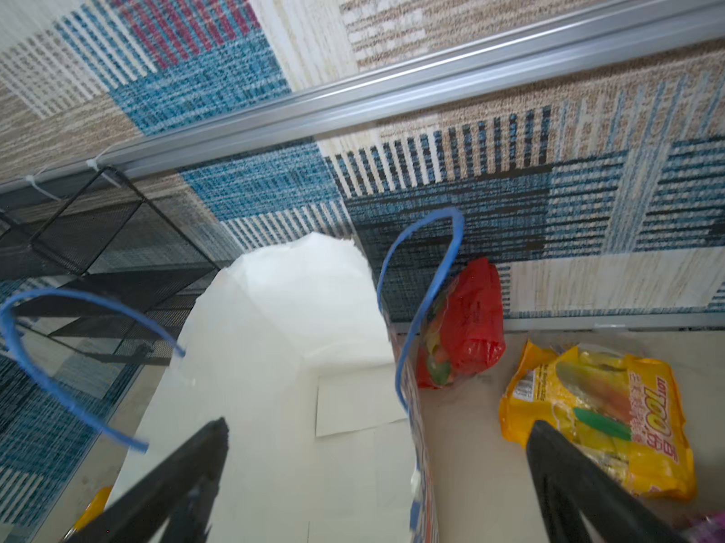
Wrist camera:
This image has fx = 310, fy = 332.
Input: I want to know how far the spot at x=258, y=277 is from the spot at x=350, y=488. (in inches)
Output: It's about 11.7in.
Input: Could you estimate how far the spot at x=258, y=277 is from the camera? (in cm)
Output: The camera is 36.9cm from the spot at x=258, y=277.
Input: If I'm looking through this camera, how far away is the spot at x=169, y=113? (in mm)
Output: About 366mm.
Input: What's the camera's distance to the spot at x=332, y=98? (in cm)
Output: Estimated at 26.3cm.
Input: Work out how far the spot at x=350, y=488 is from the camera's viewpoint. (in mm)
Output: Around 421mm.
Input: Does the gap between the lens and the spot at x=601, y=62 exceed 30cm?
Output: No.
